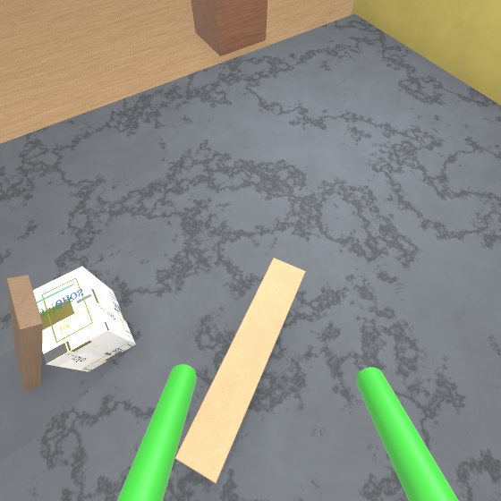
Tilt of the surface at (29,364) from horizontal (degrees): 90
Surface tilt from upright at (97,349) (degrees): 0
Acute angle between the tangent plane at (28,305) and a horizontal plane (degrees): 32
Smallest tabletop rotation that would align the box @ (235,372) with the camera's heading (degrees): 25
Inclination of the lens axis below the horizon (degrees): 63
